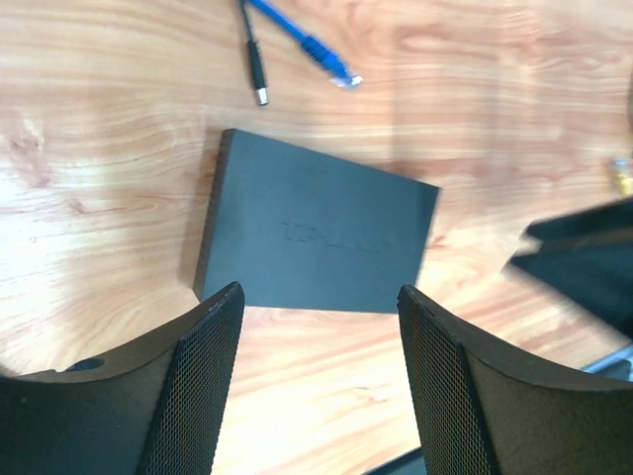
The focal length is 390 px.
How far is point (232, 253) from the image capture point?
220 mm

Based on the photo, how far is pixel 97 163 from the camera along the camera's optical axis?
0.661 feet

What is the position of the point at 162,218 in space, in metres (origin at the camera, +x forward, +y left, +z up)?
(0.222, 0.093, 0.013)

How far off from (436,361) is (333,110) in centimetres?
20.0

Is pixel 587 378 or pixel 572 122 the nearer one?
pixel 587 378

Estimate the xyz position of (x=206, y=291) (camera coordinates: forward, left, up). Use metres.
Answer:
(0.217, 0.066, -0.029)

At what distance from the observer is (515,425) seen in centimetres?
6.0

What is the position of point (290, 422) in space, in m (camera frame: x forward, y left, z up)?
(0.293, 0.025, -0.138)

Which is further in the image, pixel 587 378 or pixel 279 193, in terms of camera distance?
pixel 279 193

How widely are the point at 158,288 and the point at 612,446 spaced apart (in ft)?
0.743

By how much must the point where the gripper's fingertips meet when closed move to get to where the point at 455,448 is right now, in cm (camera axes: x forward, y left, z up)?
(-6.2, -3.1, -2.7)

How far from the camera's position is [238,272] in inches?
8.81

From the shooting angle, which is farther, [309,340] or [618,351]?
[618,351]

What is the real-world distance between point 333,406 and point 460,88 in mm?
275

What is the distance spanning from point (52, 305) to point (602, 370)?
2.053ft

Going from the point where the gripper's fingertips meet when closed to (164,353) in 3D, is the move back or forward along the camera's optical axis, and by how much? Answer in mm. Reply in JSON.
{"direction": "back", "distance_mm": 68}

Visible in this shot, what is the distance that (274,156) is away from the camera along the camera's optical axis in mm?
220

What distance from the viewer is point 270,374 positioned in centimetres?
27.6

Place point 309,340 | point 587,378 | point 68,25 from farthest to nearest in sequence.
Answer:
point 309,340 > point 68,25 > point 587,378

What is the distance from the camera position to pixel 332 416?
312 mm

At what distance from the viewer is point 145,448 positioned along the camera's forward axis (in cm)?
6.9

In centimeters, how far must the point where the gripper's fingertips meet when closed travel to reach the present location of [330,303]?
11.2

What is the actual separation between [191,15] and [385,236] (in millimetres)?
177

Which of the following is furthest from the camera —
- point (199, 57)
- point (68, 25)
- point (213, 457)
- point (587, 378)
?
point (199, 57)

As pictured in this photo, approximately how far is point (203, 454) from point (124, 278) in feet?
0.482

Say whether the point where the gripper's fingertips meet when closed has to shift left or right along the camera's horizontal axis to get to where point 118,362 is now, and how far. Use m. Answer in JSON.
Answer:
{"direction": "left", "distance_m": 0.039}

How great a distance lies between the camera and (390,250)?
27.3 cm
